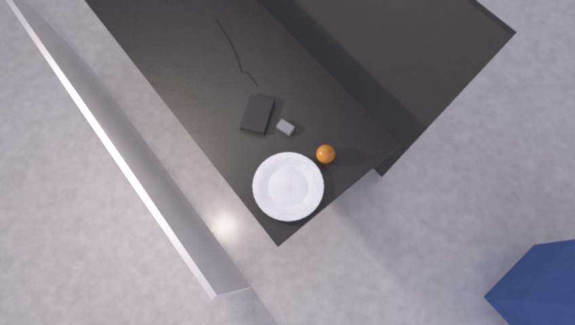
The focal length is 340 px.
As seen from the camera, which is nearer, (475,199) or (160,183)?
(160,183)

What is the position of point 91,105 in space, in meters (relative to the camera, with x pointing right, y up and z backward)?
(-0.762, 0.223, -1.308)

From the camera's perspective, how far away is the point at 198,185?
6.843ft

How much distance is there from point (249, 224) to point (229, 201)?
188 millimetres

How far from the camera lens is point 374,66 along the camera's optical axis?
143.6 cm

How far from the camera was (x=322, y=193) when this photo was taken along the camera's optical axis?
3.987 feet

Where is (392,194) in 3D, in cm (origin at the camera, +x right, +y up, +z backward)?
(64.8, -19.8, -206.3)

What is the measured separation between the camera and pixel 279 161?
4.151 feet

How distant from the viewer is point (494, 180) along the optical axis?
2090 millimetres

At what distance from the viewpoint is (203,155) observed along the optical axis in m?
2.150

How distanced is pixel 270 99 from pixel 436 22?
0.634 metres

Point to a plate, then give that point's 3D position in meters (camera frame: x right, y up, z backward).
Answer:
(288, 186), at (0.004, -0.089, -1.242)

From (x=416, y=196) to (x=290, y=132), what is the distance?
1.141 metres

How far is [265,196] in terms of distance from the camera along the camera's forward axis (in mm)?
1225

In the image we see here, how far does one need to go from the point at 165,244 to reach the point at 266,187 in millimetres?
1046

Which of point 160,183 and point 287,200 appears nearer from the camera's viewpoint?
point 287,200

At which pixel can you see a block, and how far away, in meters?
[285, 127], 1.299 meters

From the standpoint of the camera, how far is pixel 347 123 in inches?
52.34
